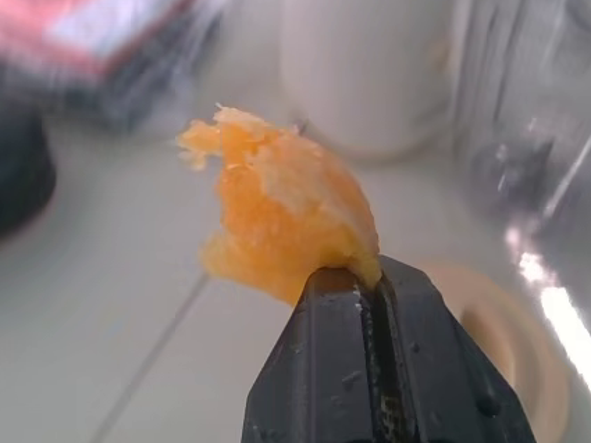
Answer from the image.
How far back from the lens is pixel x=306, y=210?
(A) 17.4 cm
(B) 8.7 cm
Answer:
B
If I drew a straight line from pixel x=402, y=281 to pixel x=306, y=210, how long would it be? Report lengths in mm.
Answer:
18 mm
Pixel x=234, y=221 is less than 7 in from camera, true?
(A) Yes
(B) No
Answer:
A
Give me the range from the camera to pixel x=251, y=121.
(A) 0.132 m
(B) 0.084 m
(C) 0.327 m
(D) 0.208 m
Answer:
B
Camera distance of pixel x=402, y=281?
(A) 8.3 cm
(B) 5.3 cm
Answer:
A
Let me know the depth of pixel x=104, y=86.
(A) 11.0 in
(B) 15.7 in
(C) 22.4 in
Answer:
B
